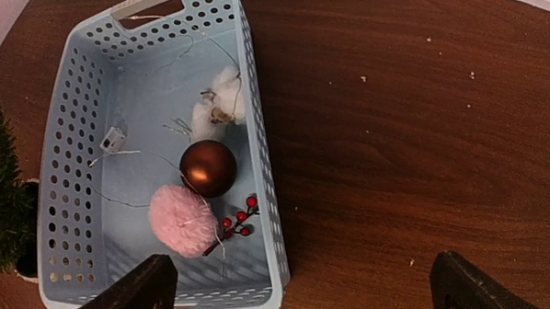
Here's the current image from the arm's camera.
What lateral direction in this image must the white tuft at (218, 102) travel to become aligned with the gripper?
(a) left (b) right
(b) right
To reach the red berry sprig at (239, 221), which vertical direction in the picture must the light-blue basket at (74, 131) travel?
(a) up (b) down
(b) down
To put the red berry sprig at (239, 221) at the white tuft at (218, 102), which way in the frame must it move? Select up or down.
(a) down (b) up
(b) up
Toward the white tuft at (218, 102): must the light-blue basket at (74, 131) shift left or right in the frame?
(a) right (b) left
(a) right
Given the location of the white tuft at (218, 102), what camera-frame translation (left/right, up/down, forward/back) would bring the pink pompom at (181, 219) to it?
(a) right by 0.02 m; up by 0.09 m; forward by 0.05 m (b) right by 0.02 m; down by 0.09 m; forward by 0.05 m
(a) right by 0.02 m; up by 0.09 m; forward by 0.05 m
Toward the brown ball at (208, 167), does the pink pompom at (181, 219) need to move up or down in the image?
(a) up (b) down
(a) up
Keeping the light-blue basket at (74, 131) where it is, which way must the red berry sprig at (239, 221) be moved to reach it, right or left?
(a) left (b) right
(a) left
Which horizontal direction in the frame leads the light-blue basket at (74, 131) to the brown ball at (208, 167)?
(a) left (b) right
(b) right
